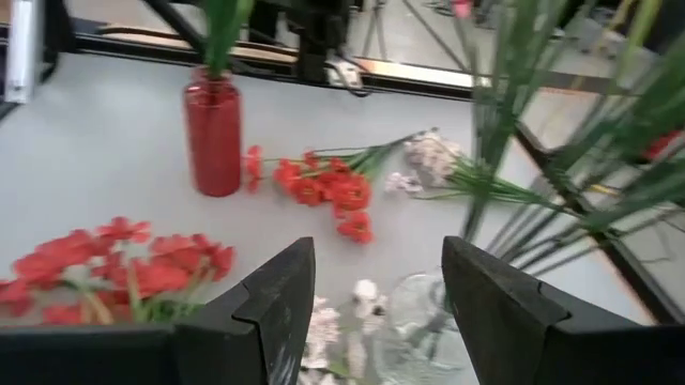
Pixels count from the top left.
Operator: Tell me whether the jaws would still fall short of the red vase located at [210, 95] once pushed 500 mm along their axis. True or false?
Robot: False.
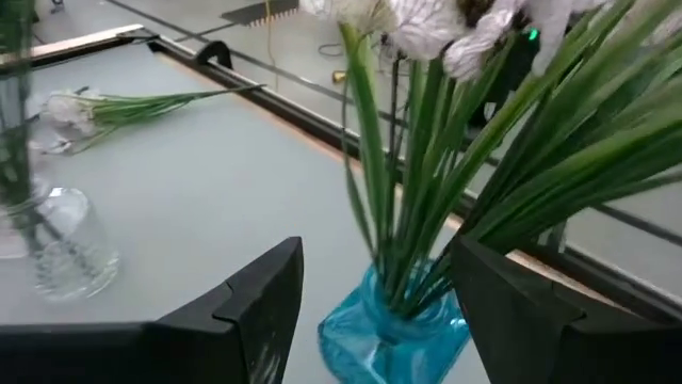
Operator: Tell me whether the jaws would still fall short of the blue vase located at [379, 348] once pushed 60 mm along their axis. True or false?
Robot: False.
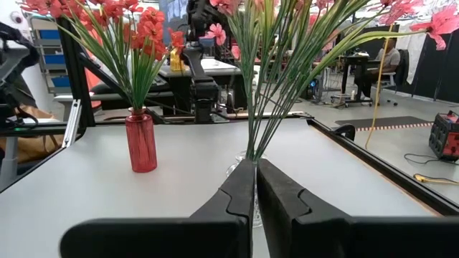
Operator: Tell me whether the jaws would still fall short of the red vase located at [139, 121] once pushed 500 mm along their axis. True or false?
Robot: False.
